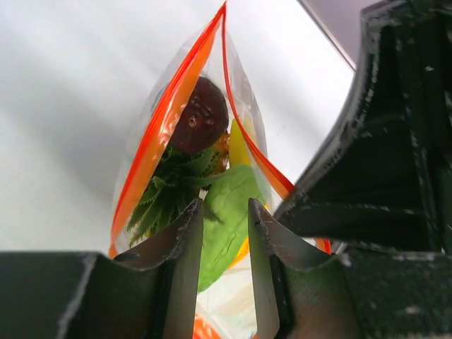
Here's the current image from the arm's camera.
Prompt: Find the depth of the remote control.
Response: no remote control in view

Prompt: Where in the image can you see a pineapple crown?
Response: 166,191

Prompt: Give the along-axis distance from the fingertip plane to the dark red fruit.
Response: 0.046 metres

